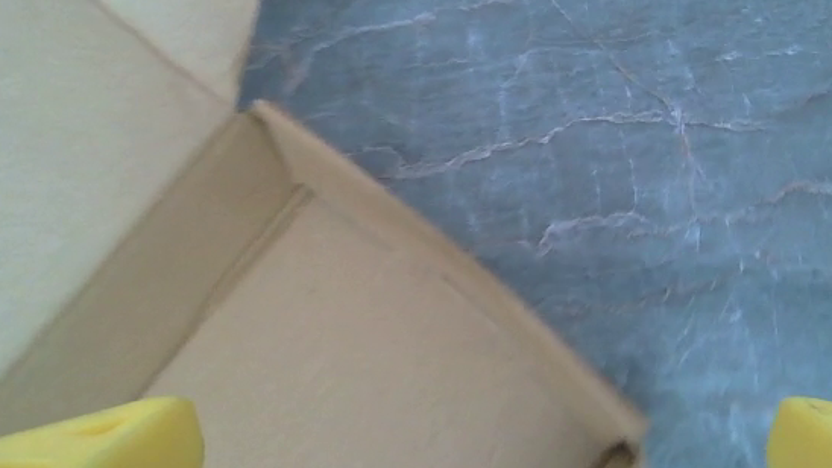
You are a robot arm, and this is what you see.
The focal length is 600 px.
<question>Before grasping the tray at [369, 404], should you move the gripper right? Return a boolean.</question>
<answer>False</answer>
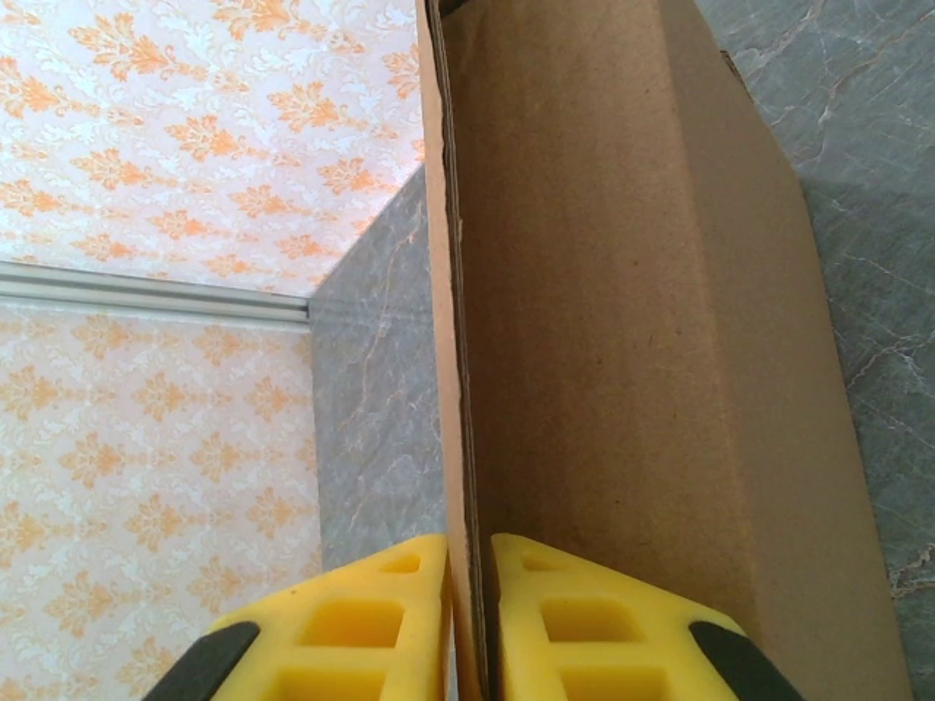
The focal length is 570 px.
<question>Before grasping the paper box at [628, 365], should you move the gripper right? Return a boolean.</question>
<answer>True</answer>
